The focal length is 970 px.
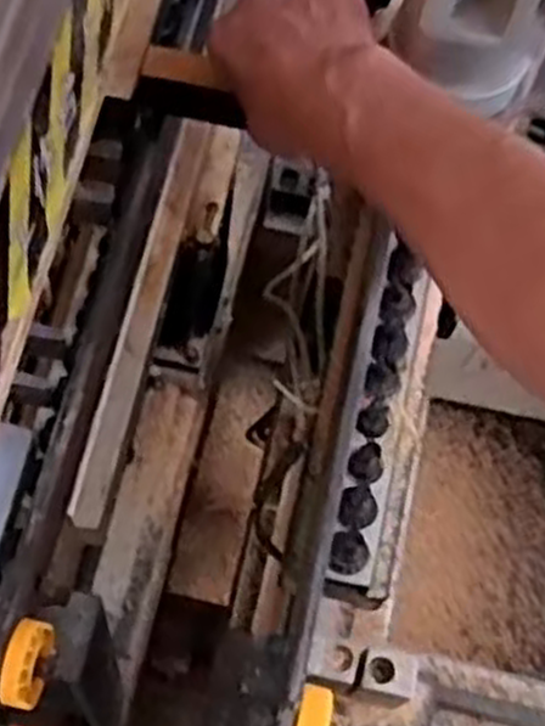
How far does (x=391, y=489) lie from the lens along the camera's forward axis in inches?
27.80

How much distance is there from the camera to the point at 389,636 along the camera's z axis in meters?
1.49

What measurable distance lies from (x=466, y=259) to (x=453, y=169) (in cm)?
3.8

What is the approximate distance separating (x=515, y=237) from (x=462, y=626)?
51.16 inches

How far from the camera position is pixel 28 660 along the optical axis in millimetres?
490

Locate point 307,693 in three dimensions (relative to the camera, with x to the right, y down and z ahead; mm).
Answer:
(19, 176, 502)

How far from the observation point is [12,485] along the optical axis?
531mm

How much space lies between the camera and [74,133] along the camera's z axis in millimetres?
516

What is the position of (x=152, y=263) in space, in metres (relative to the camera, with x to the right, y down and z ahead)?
(-0.095, -0.074, 0.778)

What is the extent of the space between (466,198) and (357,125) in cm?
8.4

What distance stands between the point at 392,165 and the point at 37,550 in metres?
0.27

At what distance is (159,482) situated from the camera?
1.05m

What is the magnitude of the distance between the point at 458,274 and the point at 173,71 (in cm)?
29.8

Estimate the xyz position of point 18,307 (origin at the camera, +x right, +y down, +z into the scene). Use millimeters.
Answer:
(-121, -26, 464)

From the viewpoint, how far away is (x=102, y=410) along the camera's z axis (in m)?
0.71

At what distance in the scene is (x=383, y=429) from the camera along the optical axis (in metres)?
0.70

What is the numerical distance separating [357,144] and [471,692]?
92.5 centimetres

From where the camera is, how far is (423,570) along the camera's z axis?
62.81 inches
